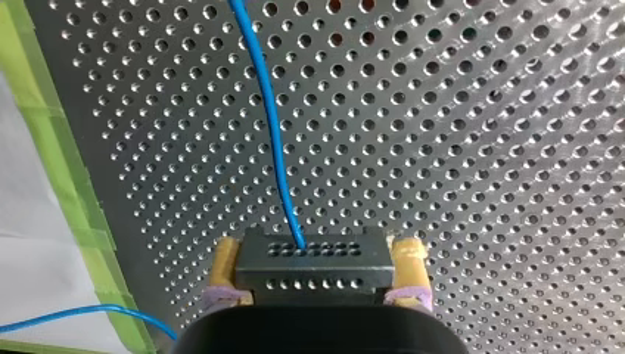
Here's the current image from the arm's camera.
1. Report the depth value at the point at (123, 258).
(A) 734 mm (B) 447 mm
(B)
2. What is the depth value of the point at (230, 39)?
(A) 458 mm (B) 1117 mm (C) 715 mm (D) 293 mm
(D)
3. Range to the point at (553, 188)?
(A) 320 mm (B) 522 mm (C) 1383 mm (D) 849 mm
(A)
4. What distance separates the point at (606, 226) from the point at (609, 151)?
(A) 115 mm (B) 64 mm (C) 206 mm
(B)
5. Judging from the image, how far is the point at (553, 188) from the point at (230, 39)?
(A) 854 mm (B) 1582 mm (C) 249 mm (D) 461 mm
(C)
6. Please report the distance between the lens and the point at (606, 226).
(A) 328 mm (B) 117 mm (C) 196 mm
(A)
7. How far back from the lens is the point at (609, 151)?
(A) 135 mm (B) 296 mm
(B)
